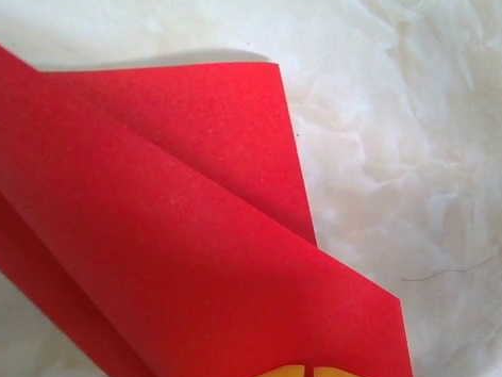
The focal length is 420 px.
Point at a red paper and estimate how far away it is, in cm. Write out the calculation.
Pixel: (220, 296)
Edges: (114, 348), (240, 134)
Apparent span = sqrt((240 - 114)^2 + (348 - 134)^2) = 248 px
True span: about 5.1 cm
Depth = focal length * true span / apparent span = 420 * 5.1 / 248 = 8.6 cm
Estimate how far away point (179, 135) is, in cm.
8.4
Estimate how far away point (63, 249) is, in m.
0.07
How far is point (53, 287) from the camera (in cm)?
7.0
